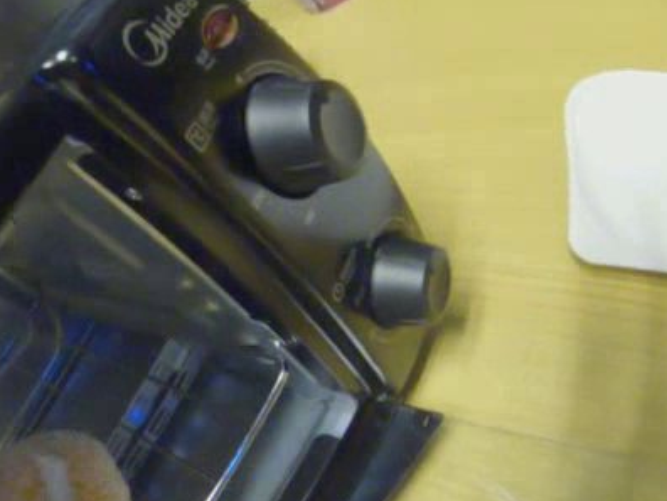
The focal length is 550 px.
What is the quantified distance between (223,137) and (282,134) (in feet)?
0.047

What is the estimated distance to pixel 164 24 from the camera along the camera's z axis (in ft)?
0.376

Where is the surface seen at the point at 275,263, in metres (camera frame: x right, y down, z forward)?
(-0.015, 0.004, 0.142)

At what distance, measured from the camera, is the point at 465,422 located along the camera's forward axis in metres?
0.198

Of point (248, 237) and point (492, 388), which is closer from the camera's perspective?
point (248, 237)

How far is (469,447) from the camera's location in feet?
0.623

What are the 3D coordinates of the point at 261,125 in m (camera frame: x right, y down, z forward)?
(-0.015, -0.034, 0.131)

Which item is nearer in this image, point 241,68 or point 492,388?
point 241,68

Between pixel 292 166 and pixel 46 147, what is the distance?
0.193ft

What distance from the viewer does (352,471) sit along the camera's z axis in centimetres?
18.2

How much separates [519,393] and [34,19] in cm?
71.1

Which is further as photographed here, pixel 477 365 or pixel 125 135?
pixel 477 365

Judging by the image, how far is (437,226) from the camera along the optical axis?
10.87 inches

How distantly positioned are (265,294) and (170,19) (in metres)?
0.083

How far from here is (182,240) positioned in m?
0.131

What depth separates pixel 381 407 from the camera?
7.68 inches

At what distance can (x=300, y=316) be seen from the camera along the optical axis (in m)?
0.160
